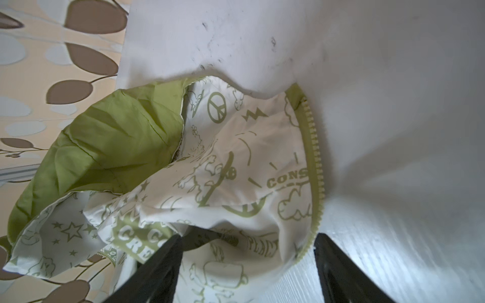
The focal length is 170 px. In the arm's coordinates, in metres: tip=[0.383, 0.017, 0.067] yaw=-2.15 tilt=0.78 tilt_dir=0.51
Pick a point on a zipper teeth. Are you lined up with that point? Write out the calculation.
Zipper teeth: pixel (315, 224)
Going straight down, the gripper lands at: (291, 207)
Error right in the image: about 0.026 m
Error up in the image: about 0.005 m, ignoring height (the point only appears below the landing spot because of the viewpoint)
Image right, in the arm's axes = (cos(yaw), sin(yaw)) = (cos(-2.15), sin(-2.15)) = (-0.547, -0.837)
Image up, in the arm's axes = (-sin(yaw), cos(yaw)) = (0.837, -0.547)
Move = error right * image right + error up * image up = 0.026 * (-0.547, -0.837) + 0.005 * (0.837, -0.547) = (-0.010, -0.024) m
Target = tip + move = (0.383, 0.017) + (-0.010, -0.024) = (0.373, -0.007) m
Length of the move = sqrt((-0.010)^2 + (-0.024)^2) = 0.026 m
Lined up (within 0.02 m)? 0.026 >= 0.02, so no
